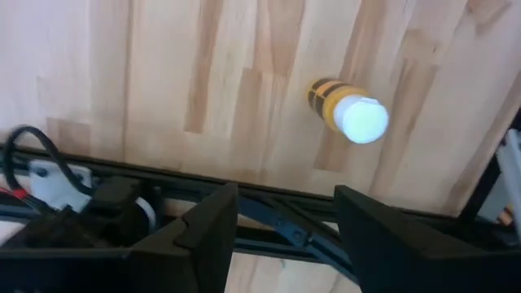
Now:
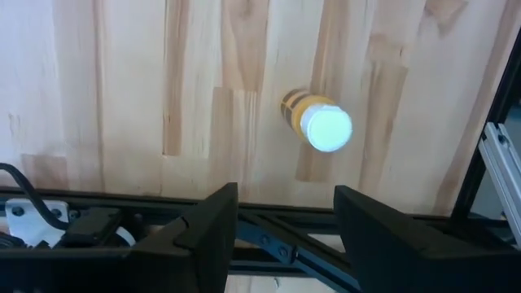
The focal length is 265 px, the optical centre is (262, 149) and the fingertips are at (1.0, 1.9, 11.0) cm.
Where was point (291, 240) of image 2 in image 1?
[306, 226]
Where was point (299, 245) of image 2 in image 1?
[314, 231]
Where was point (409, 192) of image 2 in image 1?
[421, 191]
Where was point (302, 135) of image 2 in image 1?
[333, 124]
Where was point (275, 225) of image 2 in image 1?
[291, 209]
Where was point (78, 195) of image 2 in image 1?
[100, 163]
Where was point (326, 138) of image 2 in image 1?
[362, 130]
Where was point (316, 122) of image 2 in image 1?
[353, 112]
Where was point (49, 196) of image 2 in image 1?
[73, 161]
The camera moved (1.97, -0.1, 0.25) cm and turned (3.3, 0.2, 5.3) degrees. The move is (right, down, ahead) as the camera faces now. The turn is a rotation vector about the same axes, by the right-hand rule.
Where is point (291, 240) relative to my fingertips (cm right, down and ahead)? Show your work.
Same point in image 1: (306, 226)
Lens distortion: small
Corrected for the turn = (306, 226) rotated by (-3.3, -0.2, -5.3) degrees = (314, 238)
Shift in x = 314 - 291 = 23 px
Pixels from centre = 314 - 262 = 52 px
Depth = (focal length × move right - pixels from centre × move ahead) / shift = (265 × 1.97 - 52 × 0.25) / 23 = (522.05 - 13) / 23 = 509.05 / 23 = 22.1 cm
Right of the camera = (x - centre x) × depth / focal length = (291 - 262) × 22.1 / 265 = 2.4 cm
Down from the camera = (y - centre y) × depth / focal length = (240 - 149) × 22.1 / 265 = 7.6 cm
Offset = (right, down, depth) - fingertips = (2.4, 7.6, 22.1) - (1.0, 1.9, 11.0) = (1.4, 5.7, 11.1) cm
Between the fingers? no
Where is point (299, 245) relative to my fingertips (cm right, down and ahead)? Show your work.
Same point in image 1: (314, 231)
Lens distortion: small
Corrected for the turn = (314, 231) rotated by (-3.3, -0.2, -5.3) degrees = (322, 243)
Shift in x = 322 - 299 = 23 px
Pixels from centre = 322 - 262 = 60 px
Depth = (focal length × move right - pixels from centre × move ahead) / shift = (265 × 1.97 - 60 × 0.25) / 23 = (522.05 - 15) / 23 = 507.05 / 23 = 22.0 cm
Right of the camera = (x - centre x) × depth / focal length = (299 - 262) × 22.0 / 265 = 3.1 cm
Down from the camera = (y - centre y) × depth / focal length = (245 - 149) × 22.0 / 265 = 8.0 cm
Offset = (right, down, depth) - fingertips = (3.1, 8.0, 22.0) - (1.0, 1.9, 11.0) = (2.1, 6.1, 11.0) cm
Between the fingers? no
